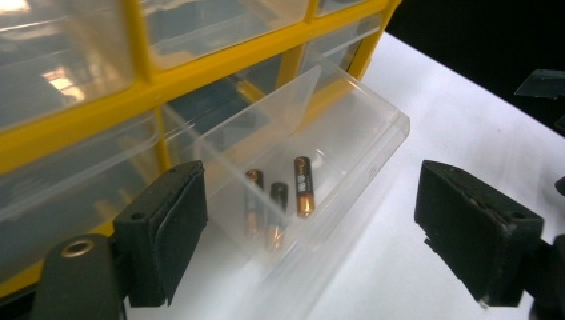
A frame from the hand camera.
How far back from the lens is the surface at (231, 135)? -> 6.9 inches
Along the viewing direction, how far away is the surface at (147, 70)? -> 5.1 inches
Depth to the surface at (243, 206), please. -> 6.1 inches
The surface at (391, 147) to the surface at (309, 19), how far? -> 4.1 inches
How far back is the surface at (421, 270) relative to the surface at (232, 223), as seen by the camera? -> 2.1 inches
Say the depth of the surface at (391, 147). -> 6.9 inches
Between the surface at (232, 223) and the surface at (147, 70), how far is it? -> 4.1 inches
